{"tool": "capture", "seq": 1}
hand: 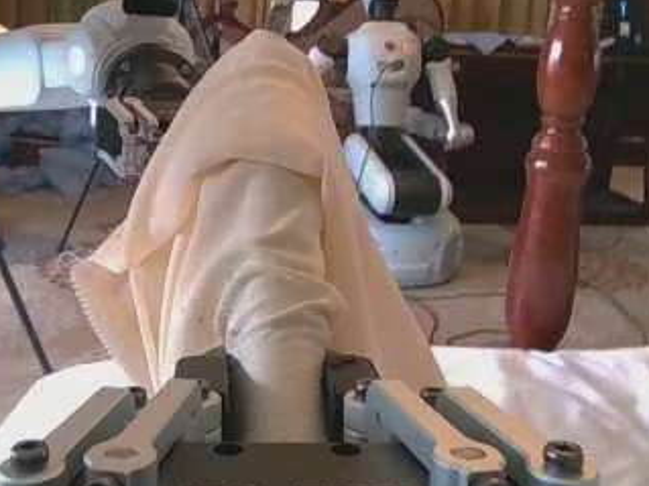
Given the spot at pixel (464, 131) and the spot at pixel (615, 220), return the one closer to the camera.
the spot at pixel (464, 131)
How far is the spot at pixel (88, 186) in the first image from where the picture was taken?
3.49m
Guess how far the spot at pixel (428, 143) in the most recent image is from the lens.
3.13m
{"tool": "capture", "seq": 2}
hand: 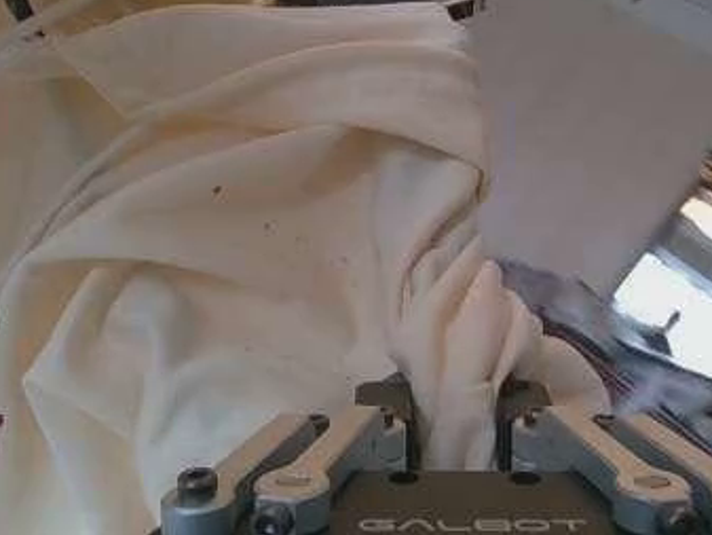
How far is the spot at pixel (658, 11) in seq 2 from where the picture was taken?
3.83m
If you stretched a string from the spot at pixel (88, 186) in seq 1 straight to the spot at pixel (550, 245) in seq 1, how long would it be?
2.69m
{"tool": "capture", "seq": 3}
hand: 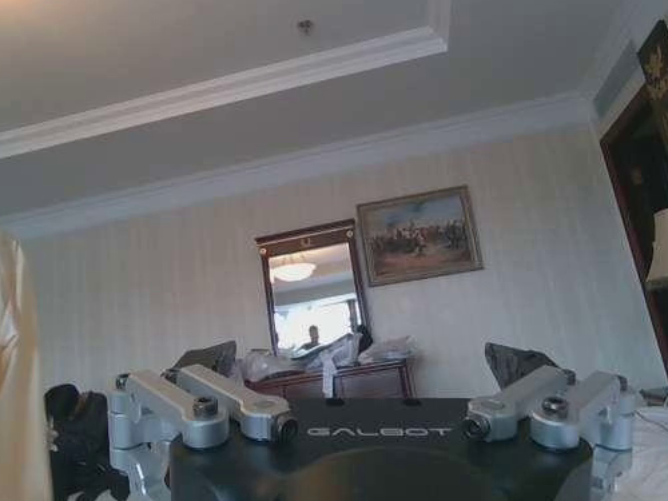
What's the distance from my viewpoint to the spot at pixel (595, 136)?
3.65m
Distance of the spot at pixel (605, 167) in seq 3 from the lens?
3.60m
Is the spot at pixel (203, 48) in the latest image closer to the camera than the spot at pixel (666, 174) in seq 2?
yes
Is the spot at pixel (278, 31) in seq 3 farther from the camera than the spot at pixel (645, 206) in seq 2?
no
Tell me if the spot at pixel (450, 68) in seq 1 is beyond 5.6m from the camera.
no
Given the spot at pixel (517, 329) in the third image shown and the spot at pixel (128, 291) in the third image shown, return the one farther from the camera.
the spot at pixel (128, 291) in the third image shown
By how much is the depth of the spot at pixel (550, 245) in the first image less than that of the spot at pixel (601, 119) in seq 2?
2.70m
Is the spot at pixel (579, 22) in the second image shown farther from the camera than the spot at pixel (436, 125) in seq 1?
yes
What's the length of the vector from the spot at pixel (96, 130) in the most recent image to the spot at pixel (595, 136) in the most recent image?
3.37m
